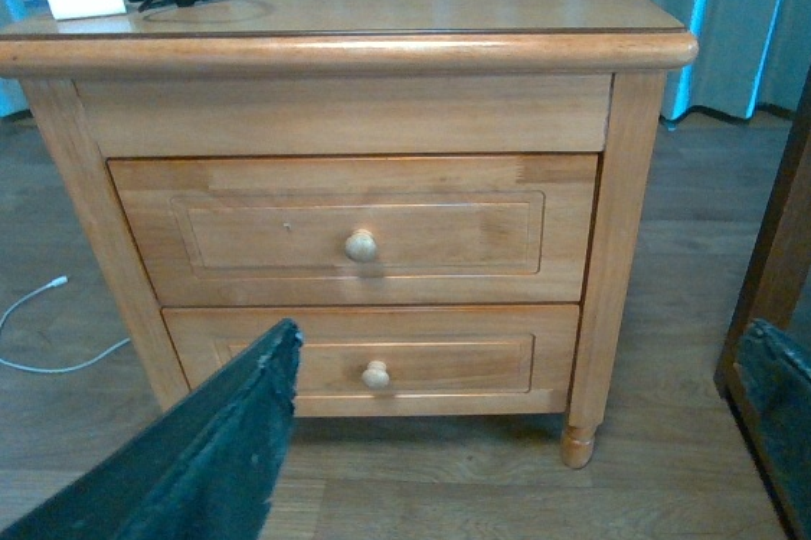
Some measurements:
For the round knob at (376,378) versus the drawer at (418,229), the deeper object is the round knob.
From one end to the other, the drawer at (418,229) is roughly 37 centimetres.
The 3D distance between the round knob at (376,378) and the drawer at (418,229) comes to 17 centimetres.
